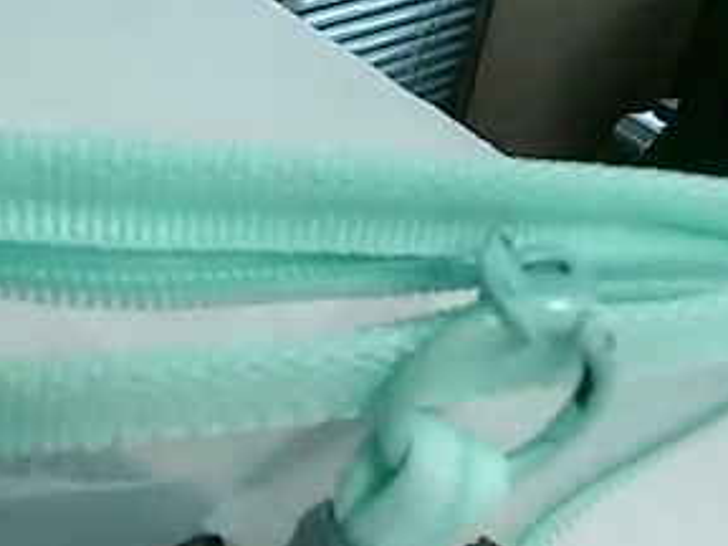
Tell me the distance between the camera and the surface at (623, 193).
A) 22.8 cm
B) 6.5 cm
C) 3.5 cm
D) 12.1 cm

D) 12.1 cm

is the surface at (44, 324) closer than 62 cm to the camera
A) Yes
B) No

A) Yes

Okay, the surface at (413, 59) versus the surface at (145, 294): which one's closer to the camera?
A) the surface at (145, 294)
B) the surface at (413, 59)

A) the surface at (145, 294)

Which one is more in the foreground, the surface at (185, 72) or the surface at (405, 532)?
A) the surface at (405, 532)
B) the surface at (185, 72)

A) the surface at (405, 532)

depth from camera for the surface at (658, 499)
A) 40.9 cm
B) 24.0 cm

A) 40.9 cm

Distance, the surface at (44, 324) to the surface at (658, 499)?
A) 60.0 cm
B) 22.9 cm
C) 37.1 cm

B) 22.9 cm

Distance of the surface at (413, 59) relative to the surface at (185, 72)?
A) 19.4 cm
B) 35.2 cm
C) 64.1 cm

C) 64.1 cm

